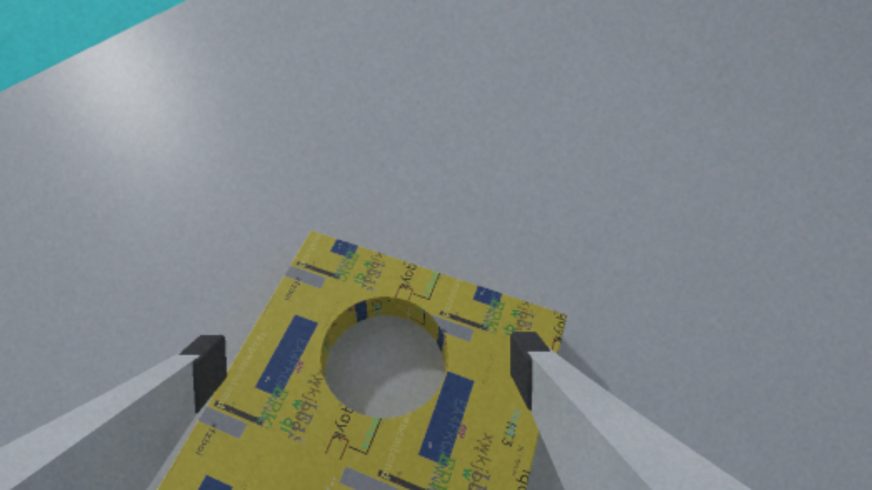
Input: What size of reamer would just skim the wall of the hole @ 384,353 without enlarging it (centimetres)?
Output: 4.6 centimetres.
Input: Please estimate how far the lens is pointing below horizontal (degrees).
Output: 56 degrees.
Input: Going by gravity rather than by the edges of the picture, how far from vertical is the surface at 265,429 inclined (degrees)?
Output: 90 degrees.
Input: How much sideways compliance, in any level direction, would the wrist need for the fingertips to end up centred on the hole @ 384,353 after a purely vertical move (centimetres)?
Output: 1.9 centimetres.
